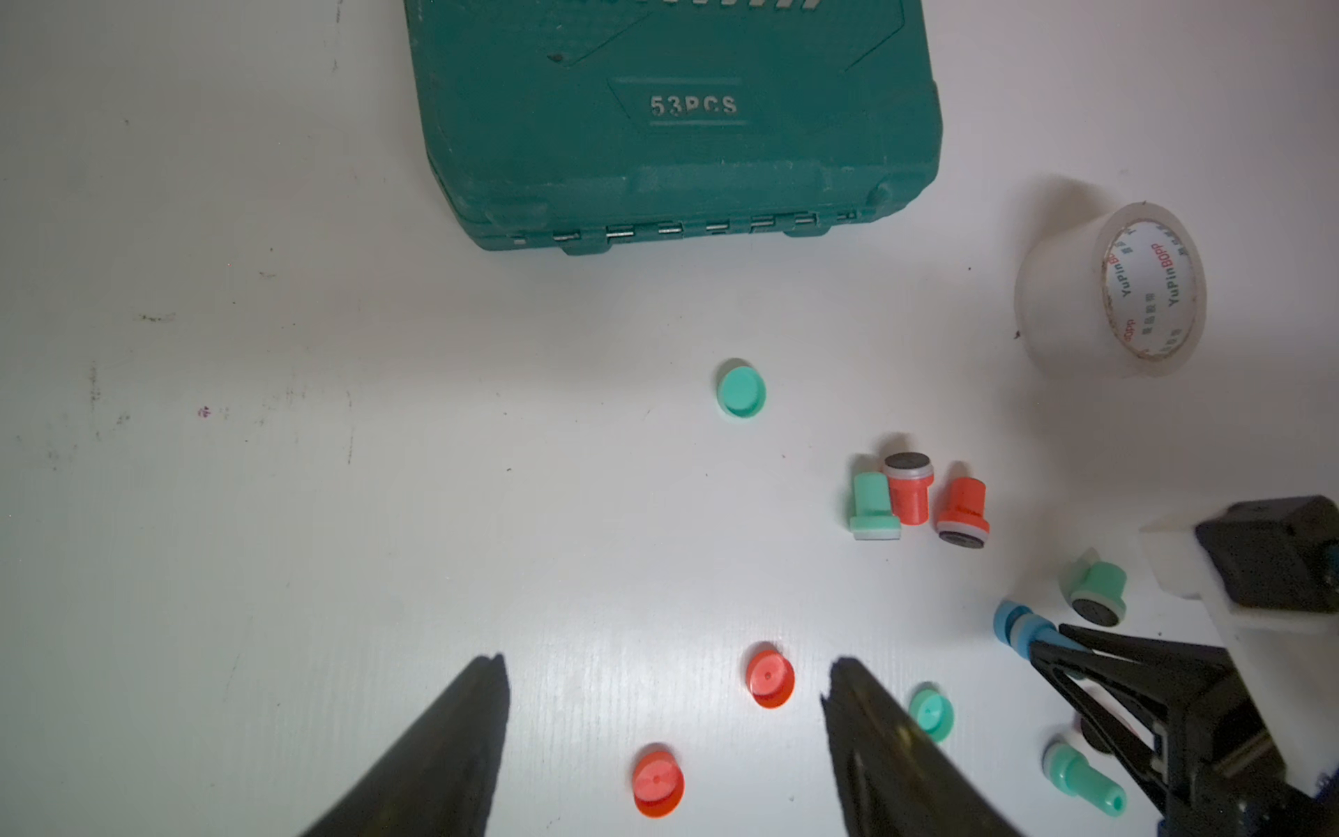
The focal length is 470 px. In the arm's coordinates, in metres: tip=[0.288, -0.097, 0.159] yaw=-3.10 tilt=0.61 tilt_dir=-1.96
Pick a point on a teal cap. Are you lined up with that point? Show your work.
Teal cap: pixel (741, 393)
Spot straight below the gripper: (585, 548)
Error right in the image ≈ 0.083 m
Error up in the image ≈ 0.077 m
Image right, in the arm's axes = (cos(yaw), sin(yaw)) = (cos(-3.10), sin(-3.10)) = (-0.999, -0.042)
Image up, in the arm's axes = (-sin(yaw), cos(yaw)) = (0.042, -0.999)
Move = error right * image right + error up * image up = 0.083 * (-0.999, -0.042) + 0.077 * (0.042, -0.999) = (-0.080, -0.080) m
Target = tip + move = (0.288, -0.097) + (-0.080, -0.080) = (0.208, -0.177) m
Length of the move = sqrt((-0.080)^2 + (-0.080)^2) = 0.113 m
Lined up (within 0.02 m)? 0.113 >= 0.02, so no
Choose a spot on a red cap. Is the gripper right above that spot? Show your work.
Red cap: pixel (657, 777)
Spot straight below the gripper: (585, 548)
Error right in the image ≈ 0.037 m
Error up in the image ≈ -0.111 m
Image right, in the arm's axes = (cos(yaw), sin(yaw)) = (cos(-3.10), sin(-3.10)) = (-0.999, -0.042)
Image up, in the arm's axes = (-sin(yaw), cos(yaw)) = (0.042, -0.999)
Move = error right * image right + error up * image up = 0.037 * (-0.999, -0.042) + (-0.111) * (0.042, -0.999) = (-0.042, 0.109) m
Target = tip + move = (0.288, -0.097) + (-0.042, 0.109) = (0.246, 0.012) m
Length of the move = sqrt((-0.042)^2 + 0.109^2) = 0.117 m
Lined up (within 0.02 m)? 0.117 >= 0.02, so no
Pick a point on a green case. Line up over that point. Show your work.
Green case: pixel (621, 120)
Spot straight below the gripper: (585, 548)
Error right in the image ≈ 0.005 m
Error up in the image ≈ 0.175 m
Image right, in the arm's axes = (cos(yaw), sin(yaw)) = (cos(-3.10), sin(-3.10)) = (-0.999, -0.042)
Image up, in the arm's axes = (-sin(yaw), cos(yaw)) = (0.042, -0.999)
Move = error right * image right + error up * image up = 0.005 * (-0.999, -0.042) + 0.175 * (0.042, -0.999) = (0.002, -0.175) m
Target = tip + move = (0.288, -0.097) + (0.002, -0.175) = (0.290, -0.272) m
Length of the move = sqrt(0.002^2 + (-0.175)^2) = 0.175 m
Lined up already (within 0.02 m)? 0.175 >= 0.02, so no
